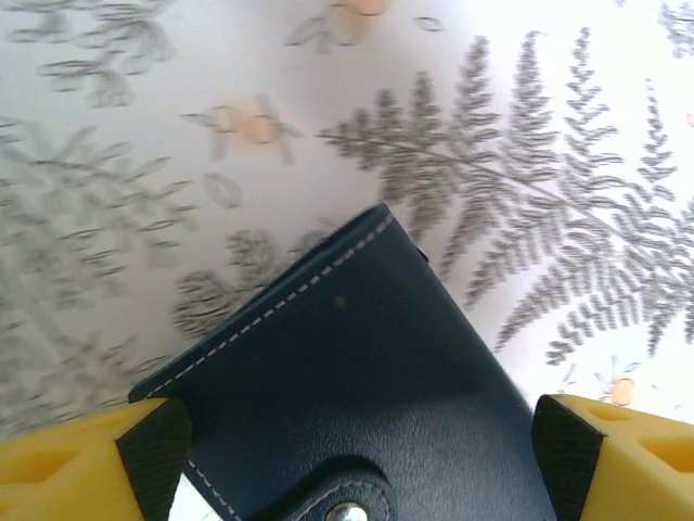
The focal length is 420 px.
Along the camera's viewing axis, the point at (111, 226) is 9 centimetres out.
The point at (88, 386) appears at a camera distance of 10 centimetres.
From where the picture was taken, the card holder at (358, 402) is about 10 centimetres away.
